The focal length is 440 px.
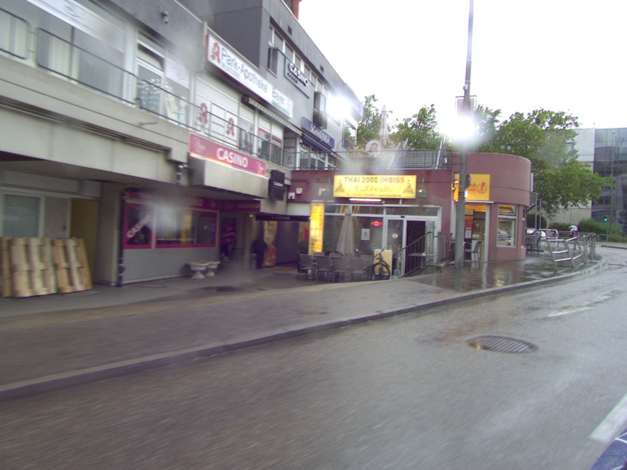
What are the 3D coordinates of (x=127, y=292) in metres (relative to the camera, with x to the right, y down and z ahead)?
(-4.54, 1.35, 10.35)

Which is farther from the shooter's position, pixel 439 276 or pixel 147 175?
pixel 439 276

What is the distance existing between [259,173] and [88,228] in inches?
221

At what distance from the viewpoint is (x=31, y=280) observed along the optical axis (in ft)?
29.0

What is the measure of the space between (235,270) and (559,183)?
42.8 m

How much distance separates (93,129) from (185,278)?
6610mm

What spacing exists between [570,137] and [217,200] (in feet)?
171

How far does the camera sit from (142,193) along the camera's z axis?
1182cm

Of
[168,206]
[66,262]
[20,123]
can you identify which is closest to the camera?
[20,123]

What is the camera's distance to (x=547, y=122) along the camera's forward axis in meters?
52.3

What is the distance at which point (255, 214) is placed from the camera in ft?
60.3

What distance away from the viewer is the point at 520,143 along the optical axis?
5127cm

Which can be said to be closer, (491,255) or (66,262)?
(66,262)

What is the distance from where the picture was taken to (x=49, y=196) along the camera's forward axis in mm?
9562

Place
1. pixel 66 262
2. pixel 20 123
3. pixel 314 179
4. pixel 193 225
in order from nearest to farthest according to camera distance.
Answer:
pixel 20 123 → pixel 66 262 → pixel 193 225 → pixel 314 179

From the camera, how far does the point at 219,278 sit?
1404cm

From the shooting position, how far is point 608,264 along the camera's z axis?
17039mm

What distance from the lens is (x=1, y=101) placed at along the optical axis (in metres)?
6.25

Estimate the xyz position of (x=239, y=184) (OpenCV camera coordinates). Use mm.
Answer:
(-2180, -1434, 12641)

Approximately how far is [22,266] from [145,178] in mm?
3088

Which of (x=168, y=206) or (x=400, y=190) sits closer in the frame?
(x=168, y=206)

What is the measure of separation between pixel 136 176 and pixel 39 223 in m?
2.45

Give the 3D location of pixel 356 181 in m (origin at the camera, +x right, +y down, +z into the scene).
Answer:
(1.58, -1.94, 16.33)
